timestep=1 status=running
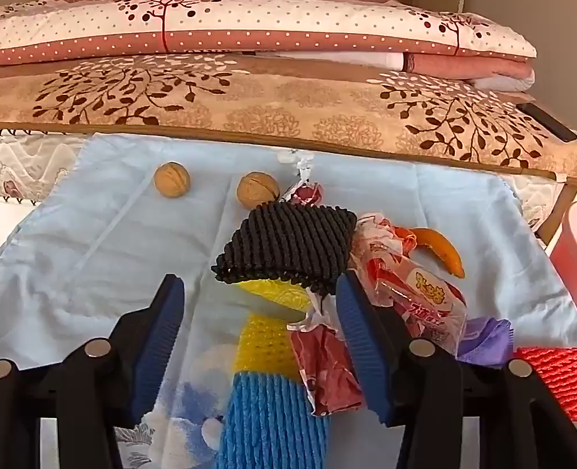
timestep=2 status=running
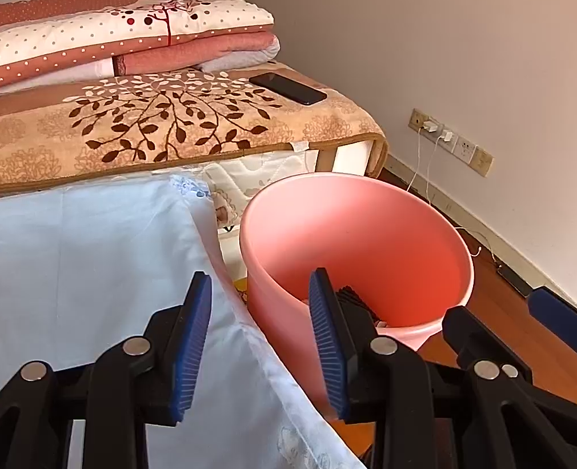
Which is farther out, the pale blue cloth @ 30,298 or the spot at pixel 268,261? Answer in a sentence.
For the pale blue cloth @ 30,298 versus the spot at pixel 268,261, the deeper object is the spot at pixel 268,261.

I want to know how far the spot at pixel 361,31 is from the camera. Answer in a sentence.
In this image, the depth of the spot at pixel 361,31 is roughly 1485 mm.

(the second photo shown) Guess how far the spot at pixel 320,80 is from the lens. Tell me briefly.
The spot at pixel 320,80 sits 1837 mm from the camera.

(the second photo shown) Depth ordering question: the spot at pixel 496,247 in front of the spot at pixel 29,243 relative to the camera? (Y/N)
N

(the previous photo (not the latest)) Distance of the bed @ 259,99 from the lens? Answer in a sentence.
The range from the camera to the bed @ 259,99 is 506 mm.

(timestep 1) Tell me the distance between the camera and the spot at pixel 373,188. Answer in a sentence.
From where the picture was taken, the spot at pixel 373,188 is about 369 mm away.

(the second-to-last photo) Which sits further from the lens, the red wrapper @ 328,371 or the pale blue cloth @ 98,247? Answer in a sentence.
In terms of distance to the camera, between the pale blue cloth @ 98,247 and the red wrapper @ 328,371 the larger belongs to the pale blue cloth.

